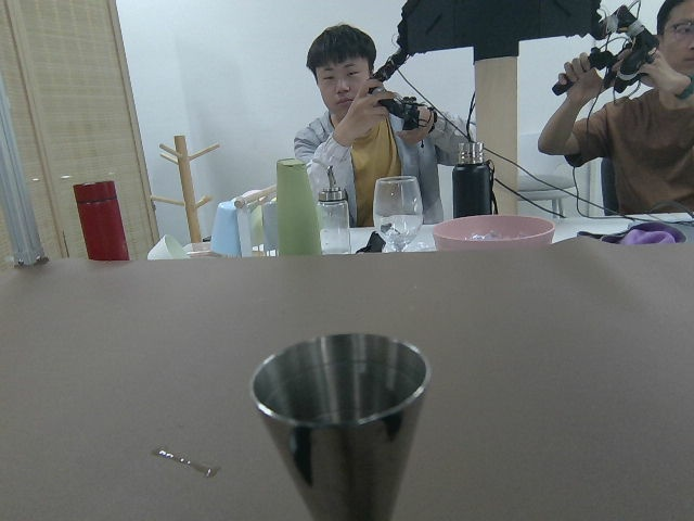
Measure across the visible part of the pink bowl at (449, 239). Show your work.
Physical size ≈ 19.7 cm
Edge pixels: (433, 232), (553, 232)
Apparent size = 553 − 433 = 120 px
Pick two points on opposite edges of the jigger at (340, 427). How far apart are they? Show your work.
Physical size ≈ 3.5 cm
Edge pixels: (268, 427), (414, 427)
Apparent size = 414 − 268 = 146 px
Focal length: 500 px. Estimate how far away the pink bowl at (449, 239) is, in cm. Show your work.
Depth = focal length × physical size ÷ apparent size = 500 × 19.7 ÷ 120 = 82.1 cm
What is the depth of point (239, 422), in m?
0.328
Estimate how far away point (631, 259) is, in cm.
58.1
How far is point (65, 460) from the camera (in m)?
0.304
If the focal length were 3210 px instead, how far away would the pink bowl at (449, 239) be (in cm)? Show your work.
Depth = focal length × physical size ÷ apparent size = 3210 × 19.7 ÷ 120 = 527.0 cm
